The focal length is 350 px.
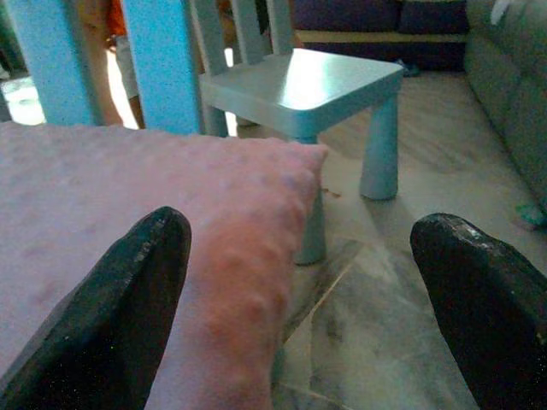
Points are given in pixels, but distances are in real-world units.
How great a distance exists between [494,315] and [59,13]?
32.8 cm

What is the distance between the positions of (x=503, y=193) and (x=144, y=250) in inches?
37.64

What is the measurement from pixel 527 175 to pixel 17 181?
34.72 inches

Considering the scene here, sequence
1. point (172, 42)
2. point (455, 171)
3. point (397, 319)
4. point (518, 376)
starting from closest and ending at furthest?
point (518, 376), point (172, 42), point (397, 319), point (455, 171)

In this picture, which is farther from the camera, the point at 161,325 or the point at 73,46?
the point at 73,46

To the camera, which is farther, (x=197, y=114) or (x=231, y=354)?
(x=197, y=114)

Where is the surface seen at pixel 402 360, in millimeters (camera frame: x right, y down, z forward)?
(209, 250, 556)

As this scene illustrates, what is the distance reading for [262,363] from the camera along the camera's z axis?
0.421ft

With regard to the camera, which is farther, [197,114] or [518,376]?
[197,114]

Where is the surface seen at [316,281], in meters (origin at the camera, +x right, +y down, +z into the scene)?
(0.089, 0.157, 0.704)

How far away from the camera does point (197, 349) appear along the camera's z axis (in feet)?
0.372

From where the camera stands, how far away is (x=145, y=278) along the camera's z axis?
70mm

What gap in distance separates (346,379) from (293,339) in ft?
0.357

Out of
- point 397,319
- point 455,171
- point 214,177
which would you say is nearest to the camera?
point 214,177

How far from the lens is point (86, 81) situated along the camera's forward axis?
0.286m

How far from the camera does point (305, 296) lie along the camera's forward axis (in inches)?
26.62

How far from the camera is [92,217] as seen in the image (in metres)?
0.177

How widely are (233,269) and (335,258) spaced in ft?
2.041

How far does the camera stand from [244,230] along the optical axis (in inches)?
6.50

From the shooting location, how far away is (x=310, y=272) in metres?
0.720

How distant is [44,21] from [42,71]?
0.037 metres

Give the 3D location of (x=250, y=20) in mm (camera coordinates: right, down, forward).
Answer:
(-48, -410, 766)

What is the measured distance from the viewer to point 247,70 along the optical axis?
2.455 feet
